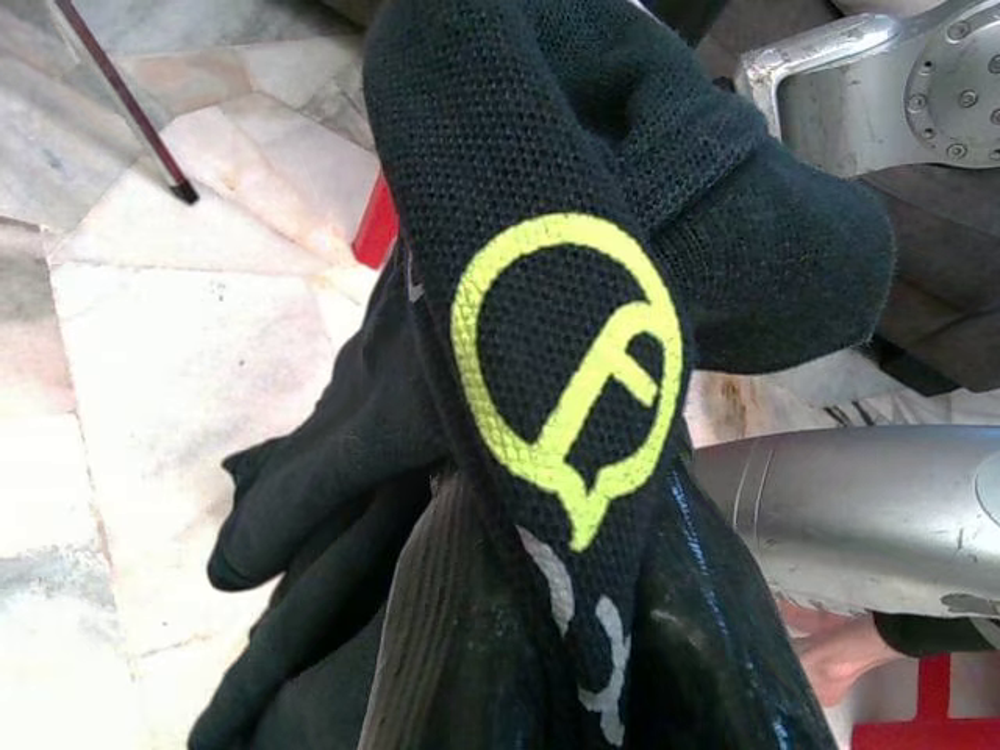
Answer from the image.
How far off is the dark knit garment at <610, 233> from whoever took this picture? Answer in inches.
About 2.4 in.

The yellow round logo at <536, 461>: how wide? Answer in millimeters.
Somewhere near 23 mm.

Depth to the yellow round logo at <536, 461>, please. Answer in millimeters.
About 56 mm from the camera.

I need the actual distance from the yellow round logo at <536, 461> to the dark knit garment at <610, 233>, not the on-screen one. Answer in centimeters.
Close to 2.3 cm.

